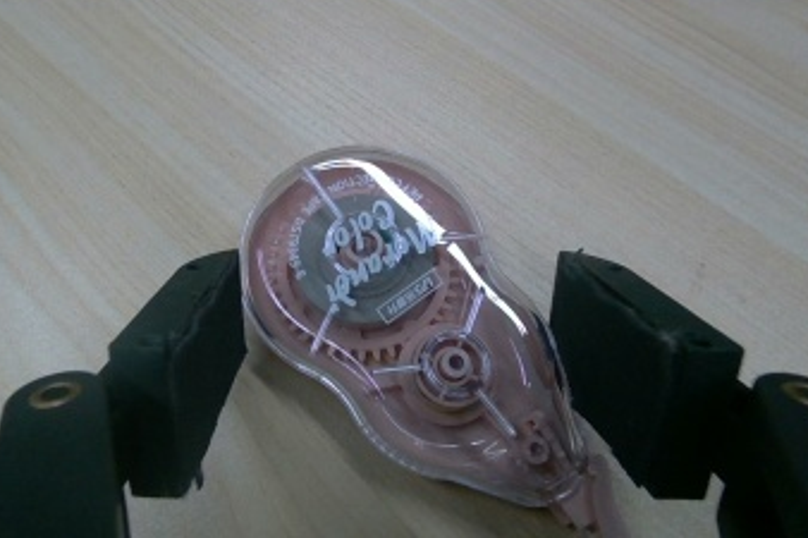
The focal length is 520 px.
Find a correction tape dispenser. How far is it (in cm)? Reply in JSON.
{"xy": [383, 304], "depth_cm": 10.2}
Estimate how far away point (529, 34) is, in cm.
14.6
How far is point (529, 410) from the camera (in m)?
0.083
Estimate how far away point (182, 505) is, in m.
0.101
